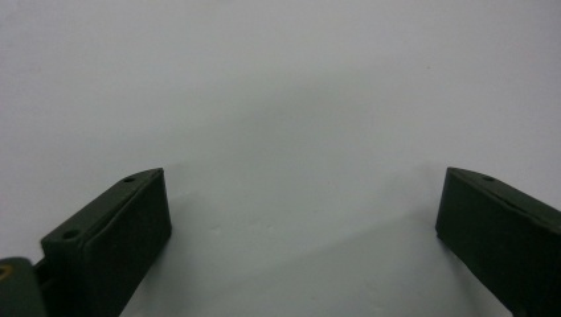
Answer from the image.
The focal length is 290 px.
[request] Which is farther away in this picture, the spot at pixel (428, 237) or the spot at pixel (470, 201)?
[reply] The spot at pixel (428, 237).
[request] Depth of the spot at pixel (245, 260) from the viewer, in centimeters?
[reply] Around 9.3cm.
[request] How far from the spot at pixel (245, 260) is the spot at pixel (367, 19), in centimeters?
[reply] Around 13.6cm.
